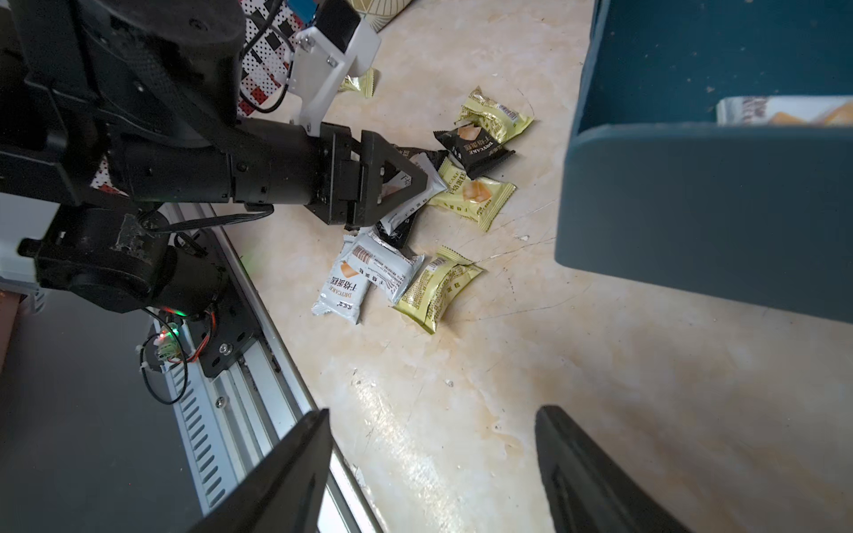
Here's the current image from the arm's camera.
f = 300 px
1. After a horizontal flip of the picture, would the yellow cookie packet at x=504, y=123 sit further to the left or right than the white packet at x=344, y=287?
Left
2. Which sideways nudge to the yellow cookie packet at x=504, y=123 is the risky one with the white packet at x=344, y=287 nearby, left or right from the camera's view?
Left
